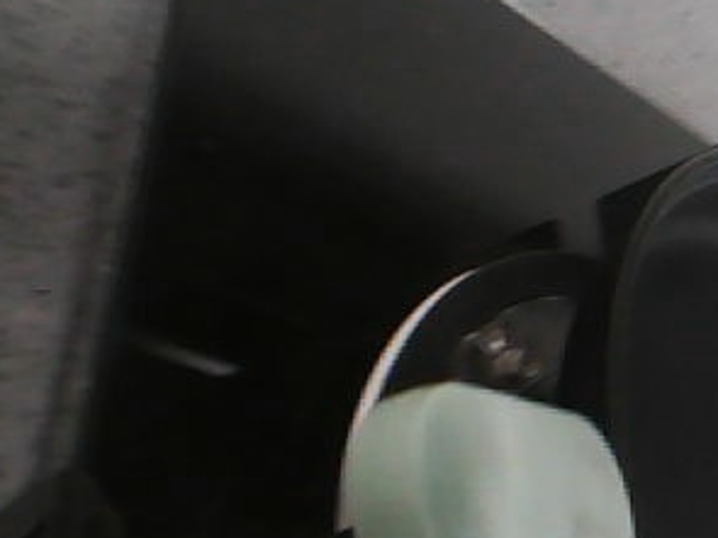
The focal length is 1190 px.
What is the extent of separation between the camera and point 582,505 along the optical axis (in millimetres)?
173

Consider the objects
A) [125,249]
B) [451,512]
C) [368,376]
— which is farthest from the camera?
[368,376]

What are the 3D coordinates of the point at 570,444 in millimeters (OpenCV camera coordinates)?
(32, 26, 176)

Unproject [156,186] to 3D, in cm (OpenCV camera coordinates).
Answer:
(-4.5, -1.9, 27.7)

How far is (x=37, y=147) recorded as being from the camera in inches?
10.38

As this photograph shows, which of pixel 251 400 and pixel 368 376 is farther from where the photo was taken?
pixel 368 376

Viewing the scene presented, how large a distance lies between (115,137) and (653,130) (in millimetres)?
208

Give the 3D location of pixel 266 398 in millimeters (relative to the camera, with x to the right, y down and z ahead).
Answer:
(-21, 30, 277)

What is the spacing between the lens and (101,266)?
0.864 ft

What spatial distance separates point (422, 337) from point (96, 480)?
0.09m

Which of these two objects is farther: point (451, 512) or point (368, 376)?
point (368, 376)

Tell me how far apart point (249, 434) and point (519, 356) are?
78 mm

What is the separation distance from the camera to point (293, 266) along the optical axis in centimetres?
29.4

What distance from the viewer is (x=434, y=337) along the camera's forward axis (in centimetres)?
29.4

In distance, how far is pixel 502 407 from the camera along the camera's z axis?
0.16m

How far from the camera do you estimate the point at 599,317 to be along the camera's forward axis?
231 millimetres

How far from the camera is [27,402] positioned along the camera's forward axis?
244mm

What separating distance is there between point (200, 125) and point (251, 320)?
0.05m

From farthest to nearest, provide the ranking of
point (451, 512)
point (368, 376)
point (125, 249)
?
point (368, 376) > point (125, 249) > point (451, 512)

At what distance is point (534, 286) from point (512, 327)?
1.6cm

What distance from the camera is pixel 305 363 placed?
0.943ft
